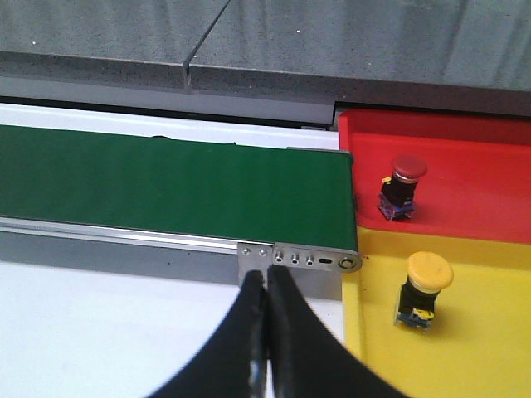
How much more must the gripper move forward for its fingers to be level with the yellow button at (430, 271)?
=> approximately 19.9 cm
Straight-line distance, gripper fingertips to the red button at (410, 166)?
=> approximately 36.9 cm
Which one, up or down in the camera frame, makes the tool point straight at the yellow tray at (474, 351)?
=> down
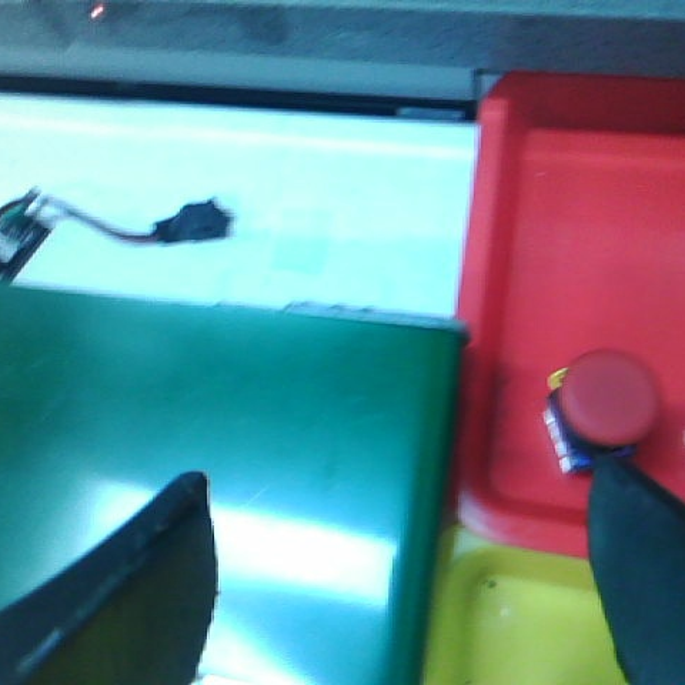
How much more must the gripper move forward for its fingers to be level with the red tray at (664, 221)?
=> approximately 27.1 cm
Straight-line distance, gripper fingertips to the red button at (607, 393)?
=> approximately 17.0 cm
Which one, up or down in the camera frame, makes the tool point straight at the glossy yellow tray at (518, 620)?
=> down
